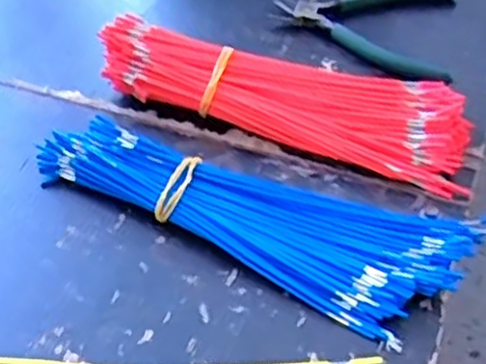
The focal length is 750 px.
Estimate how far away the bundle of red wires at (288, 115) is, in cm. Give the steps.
Endpoints: (100, 30), (466, 148)
True size ≈ 25.9 cm
Size in the image = √((466 − 100)² + (148 − 30)²) = 385 px
Depth = focal length × true size / size in the image = 750 × 25.9 / 385 = 50.5 cm
